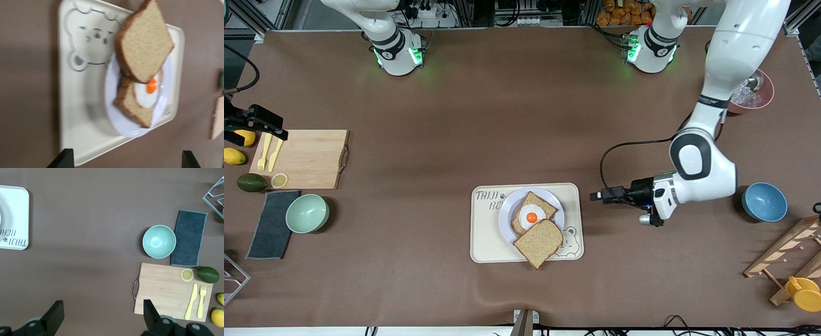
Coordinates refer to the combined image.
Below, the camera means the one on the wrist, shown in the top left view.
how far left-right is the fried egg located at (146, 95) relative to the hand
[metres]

0.023m right

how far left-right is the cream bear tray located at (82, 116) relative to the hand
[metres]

0.086m left

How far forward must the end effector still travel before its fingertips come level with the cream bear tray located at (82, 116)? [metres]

0.143m

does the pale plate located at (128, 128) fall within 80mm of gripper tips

No

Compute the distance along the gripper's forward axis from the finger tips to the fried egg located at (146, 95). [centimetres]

20.6cm

